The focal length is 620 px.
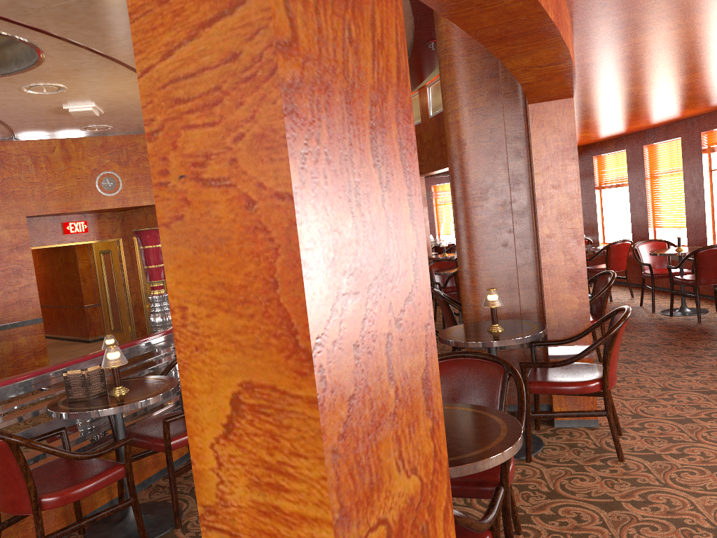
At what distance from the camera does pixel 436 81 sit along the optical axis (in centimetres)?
892

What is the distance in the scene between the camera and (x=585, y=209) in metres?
10.4

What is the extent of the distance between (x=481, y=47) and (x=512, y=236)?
1.28 metres

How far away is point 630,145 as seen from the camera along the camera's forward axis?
9060 millimetres

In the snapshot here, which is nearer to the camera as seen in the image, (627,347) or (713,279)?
(627,347)

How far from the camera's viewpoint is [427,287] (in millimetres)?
1052

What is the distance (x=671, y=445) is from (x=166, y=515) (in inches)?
112

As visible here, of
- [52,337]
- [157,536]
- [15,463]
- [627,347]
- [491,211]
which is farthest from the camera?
[52,337]

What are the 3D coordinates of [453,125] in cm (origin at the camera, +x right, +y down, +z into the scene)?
(66, -106, 432)

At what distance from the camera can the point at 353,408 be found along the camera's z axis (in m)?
0.86

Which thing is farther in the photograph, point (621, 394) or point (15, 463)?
point (621, 394)

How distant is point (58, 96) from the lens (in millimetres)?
6980

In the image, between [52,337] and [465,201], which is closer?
[465,201]

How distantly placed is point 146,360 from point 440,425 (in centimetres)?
321

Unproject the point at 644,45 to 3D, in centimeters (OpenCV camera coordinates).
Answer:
(159, -129, 346)

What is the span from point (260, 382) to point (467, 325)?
10.6 ft

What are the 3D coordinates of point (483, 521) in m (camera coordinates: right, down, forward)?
(0.35, 0.67, 1.72)

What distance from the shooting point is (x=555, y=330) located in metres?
3.93

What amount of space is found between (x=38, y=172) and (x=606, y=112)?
7842 millimetres

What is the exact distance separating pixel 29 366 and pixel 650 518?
8900 millimetres

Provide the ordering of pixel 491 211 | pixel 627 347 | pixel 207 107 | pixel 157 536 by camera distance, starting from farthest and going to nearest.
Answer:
pixel 627 347, pixel 491 211, pixel 157 536, pixel 207 107

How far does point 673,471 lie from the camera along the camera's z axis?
10.5 feet

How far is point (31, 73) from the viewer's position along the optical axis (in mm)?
6000
